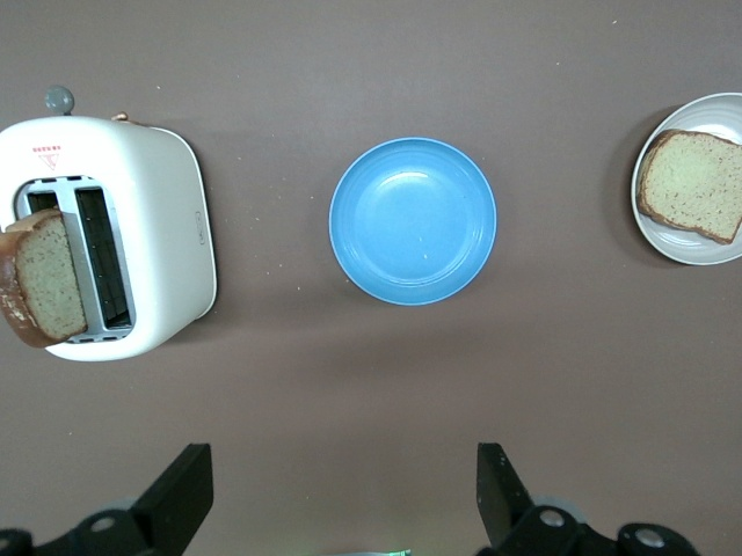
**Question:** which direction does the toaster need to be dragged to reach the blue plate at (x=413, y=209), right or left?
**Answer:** Right.

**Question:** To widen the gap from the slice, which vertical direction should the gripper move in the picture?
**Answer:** Down.

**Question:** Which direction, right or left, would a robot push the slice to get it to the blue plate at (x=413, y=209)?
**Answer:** Right.

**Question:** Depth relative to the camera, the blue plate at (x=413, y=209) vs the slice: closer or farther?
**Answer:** Farther.

